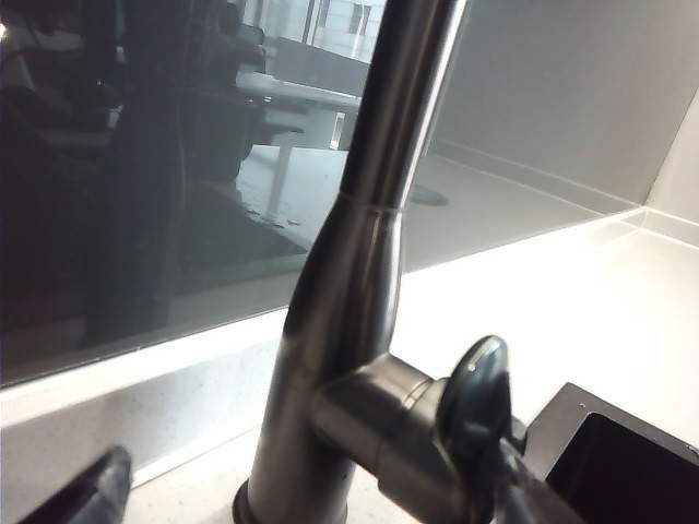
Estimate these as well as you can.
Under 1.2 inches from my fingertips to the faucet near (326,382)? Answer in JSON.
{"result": false}
